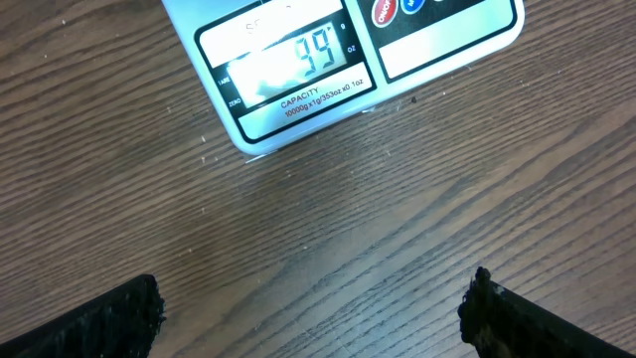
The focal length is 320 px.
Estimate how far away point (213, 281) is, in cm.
18.1
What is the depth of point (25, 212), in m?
0.172
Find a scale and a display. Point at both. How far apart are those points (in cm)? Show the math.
Scale: pixel (301, 61), depth ≈ 14.9 cm
Display: pixel (268, 71), depth ≈ 14.9 cm
Offset across the image ≈ 1.6 cm
Depth offset = 14.9 - 14.9 = 0.0 cm
Straight-line distance = √(offset across the image² + depth offset²) = √(1.6² + 0.0²) = 1.6 cm
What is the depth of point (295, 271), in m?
0.182
